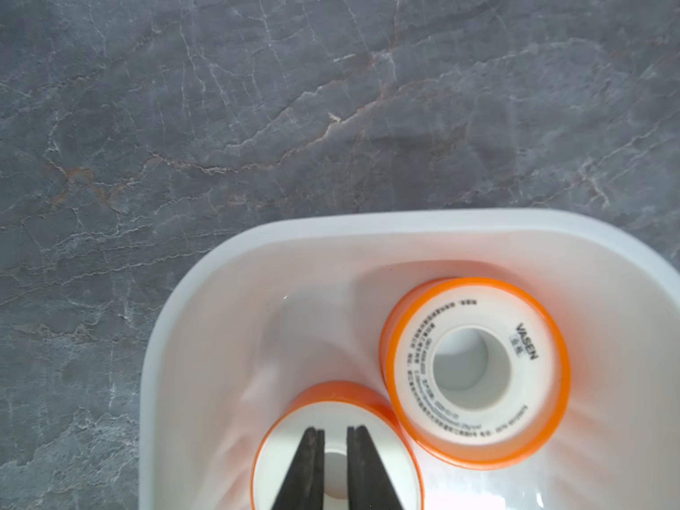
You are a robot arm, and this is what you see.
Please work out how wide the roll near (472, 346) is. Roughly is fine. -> 72 millimetres
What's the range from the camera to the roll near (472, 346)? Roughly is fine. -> 135 millimetres
